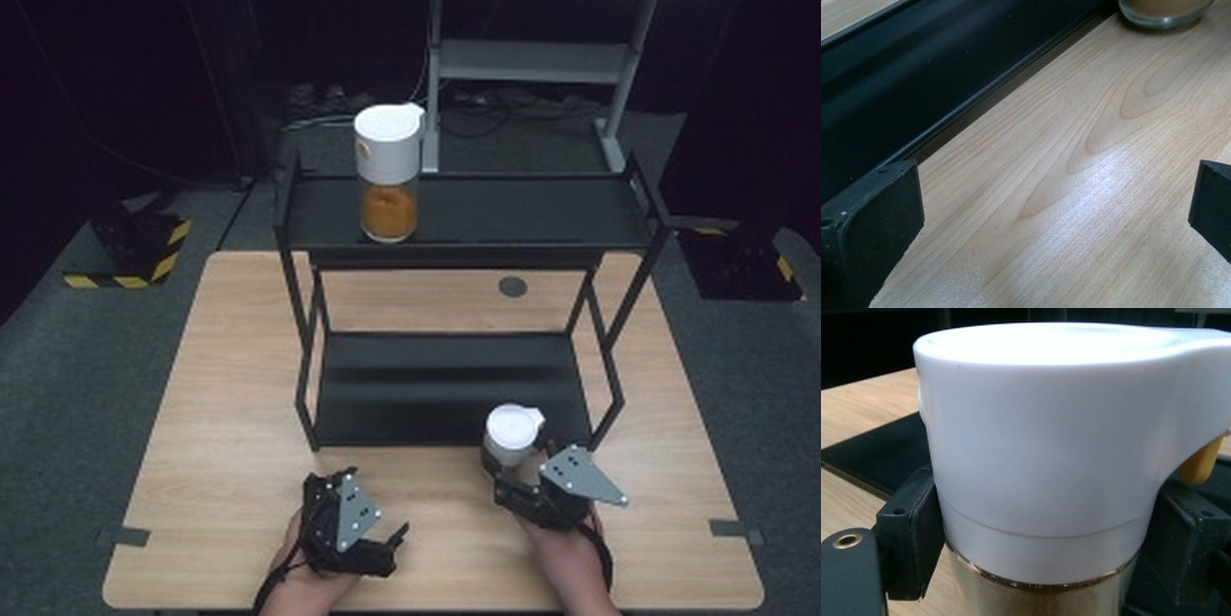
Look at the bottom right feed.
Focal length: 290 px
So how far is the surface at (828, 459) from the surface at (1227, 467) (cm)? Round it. 22
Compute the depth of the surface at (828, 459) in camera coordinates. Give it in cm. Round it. 16
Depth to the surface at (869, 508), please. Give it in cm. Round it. 14
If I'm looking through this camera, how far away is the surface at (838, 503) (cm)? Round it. 14
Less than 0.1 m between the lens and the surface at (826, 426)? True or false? false
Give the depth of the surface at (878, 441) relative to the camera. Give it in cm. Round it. 18
